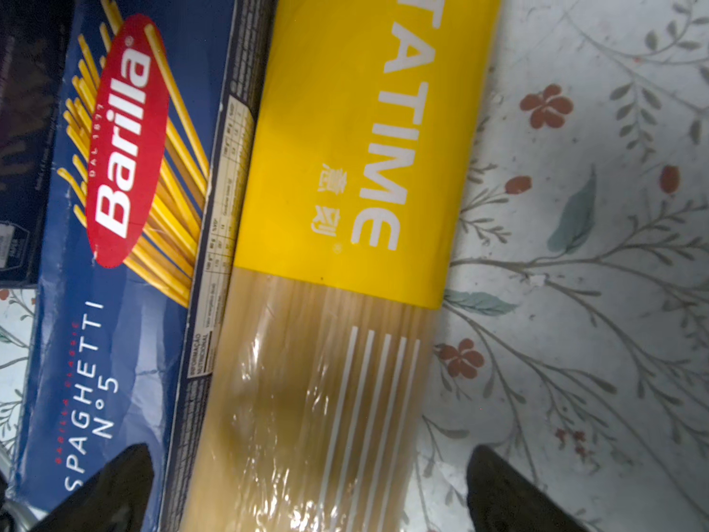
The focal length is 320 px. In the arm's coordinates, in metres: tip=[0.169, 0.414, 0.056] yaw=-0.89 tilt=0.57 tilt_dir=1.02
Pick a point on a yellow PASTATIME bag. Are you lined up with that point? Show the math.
Yellow PASTATIME bag: at (338, 198)
Spot straight below the gripper: (316, 438)
Gap right in the image ≈ 0.010 m
Gap up in the image ≈ 0.077 m
Image right, in the arm's axes = (cos(yaw), sin(yaw)) = (cos(-0.89), sin(-0.89)) = (0.629, -0.777)
Image up, in the arm's axes = (-sin(yaw), cos(yaw)) = (0.777, 0.629)
Move = gap right · image right + gap up · image up = 0.010 · (0.629, -0.777) + 0.077 · (0.777, 0.629) = (0.066, 0.041) m
Target = tip + move = (0.169, 0.414) + (0.066, 0.041) = (0.235, 0.455) m
Length of the move = √(0.066² + 0.041²) = 0.078 m
Lined up (within 0.02 m)? 0.078 ≥ 0.02, so no
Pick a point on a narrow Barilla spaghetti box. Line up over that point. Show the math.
Narrow Barilla spaghetti box: at (124, 318)
Spot straight below the gripper: (316, 438)
Gap right in the image ≈ -0.067 m
Gap up in the image ≈ 0.039 m
Image right, in the arm's axes = (cos(yaw), sin(yaw)) = (cos(-0.89), sin(-0.89)) = (0.629, -0.777)
Image up, in the arm's axes = (-sin(yaw), cos(yaw)) = (0.777, 0.629)
Move = gap right · image right + gap up · image up = -0.067 · (0.629, -0.777) + 0.039 · (0.777, 0.629) = (-0.012, 0.077) m
Target = tip + move = (0.169, 0.414) + (-0.012, 0.077) = (0.157, 0.491) m
Length of the move = √((-0.012)² + 0.077²) = 0.078 m
Lined up before moving (within 0.02 m)? 0.078 ≥ 0.02, so no
